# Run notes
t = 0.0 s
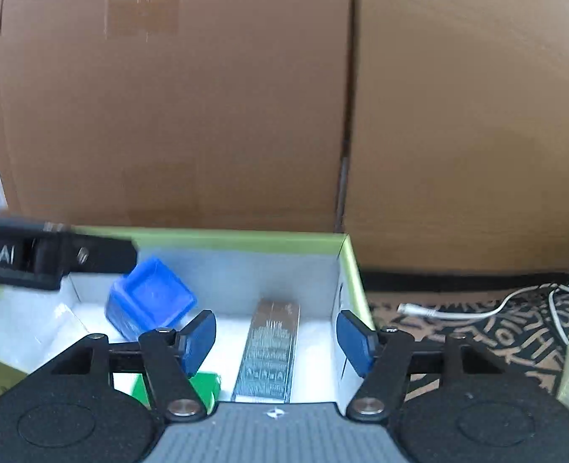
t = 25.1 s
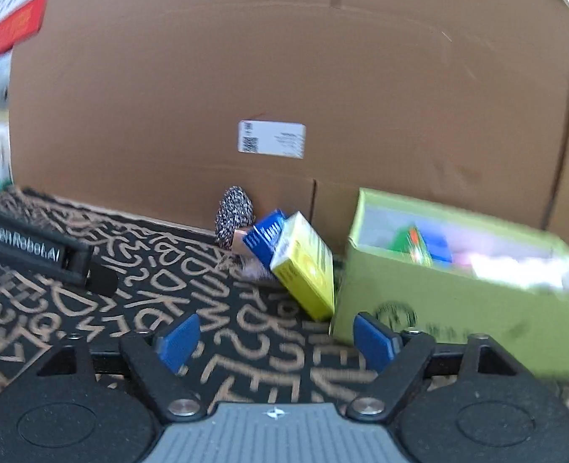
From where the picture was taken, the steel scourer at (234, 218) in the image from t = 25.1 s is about 36.4 centimetres away.
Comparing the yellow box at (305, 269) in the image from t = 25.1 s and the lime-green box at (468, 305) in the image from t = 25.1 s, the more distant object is the yellow box.
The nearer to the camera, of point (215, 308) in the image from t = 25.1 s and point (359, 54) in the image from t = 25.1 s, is point (215, 308) in the image from t = 25.1 s.
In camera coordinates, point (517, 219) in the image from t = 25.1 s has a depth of 33.0 centimetres.
